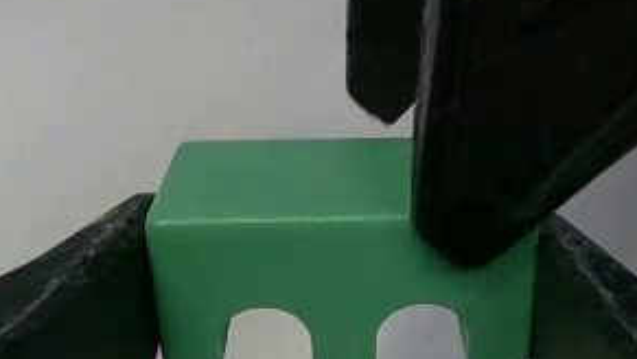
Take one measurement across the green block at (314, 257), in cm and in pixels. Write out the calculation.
True size ≈ 5.8 cm
Opposite edges: (152, 260), (535, 254)
Size in the image = sqrt((535 - 152)^2 + (260 - 254)^2) = 383 px
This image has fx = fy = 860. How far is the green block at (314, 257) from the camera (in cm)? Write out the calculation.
Distance from the camera = focal length * true size / size in the image = 860 * 5.8 / 383 = 13.0 cm
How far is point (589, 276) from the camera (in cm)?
10.8
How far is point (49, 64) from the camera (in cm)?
42.5
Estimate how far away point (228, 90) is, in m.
0.43
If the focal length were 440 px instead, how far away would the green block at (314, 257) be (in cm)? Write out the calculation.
Distance from the camera = focal length * true size / size in the image = 440 * 5.8 / 383 = 6.7 cm
